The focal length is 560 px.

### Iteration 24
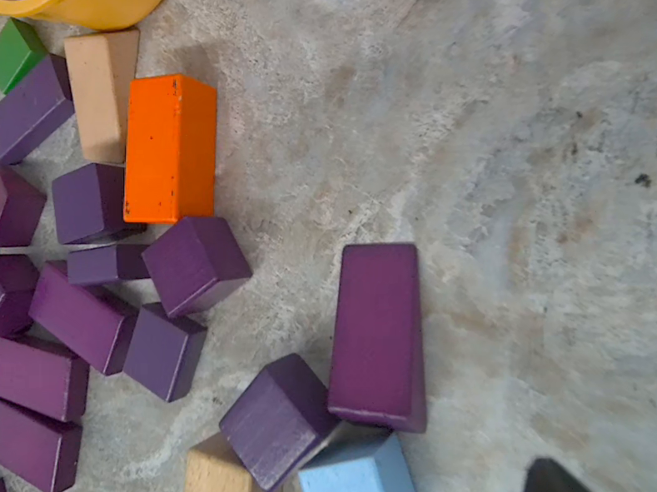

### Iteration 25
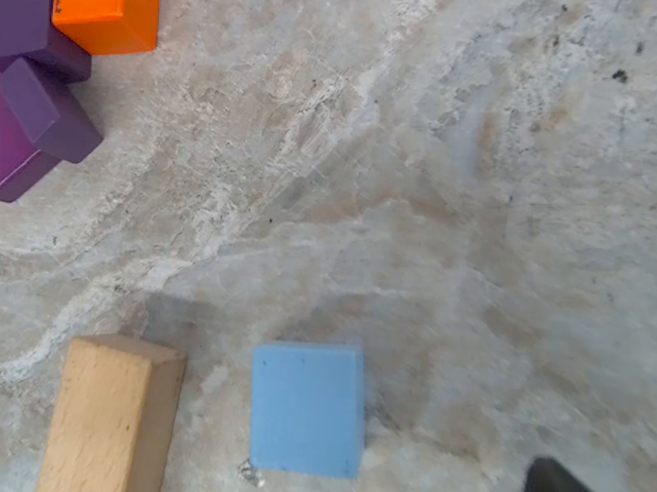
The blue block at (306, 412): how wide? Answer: 3.6 cm
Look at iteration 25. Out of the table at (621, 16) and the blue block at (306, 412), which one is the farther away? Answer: the table
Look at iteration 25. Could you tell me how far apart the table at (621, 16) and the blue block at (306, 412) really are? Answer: 17.1 cm
